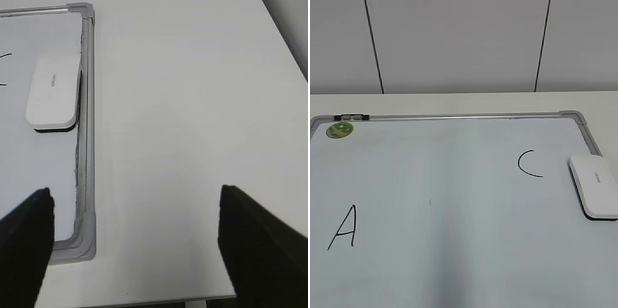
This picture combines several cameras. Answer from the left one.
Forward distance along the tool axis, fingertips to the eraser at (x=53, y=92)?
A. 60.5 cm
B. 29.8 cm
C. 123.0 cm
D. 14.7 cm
B
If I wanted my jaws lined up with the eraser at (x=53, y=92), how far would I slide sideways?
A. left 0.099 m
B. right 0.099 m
A
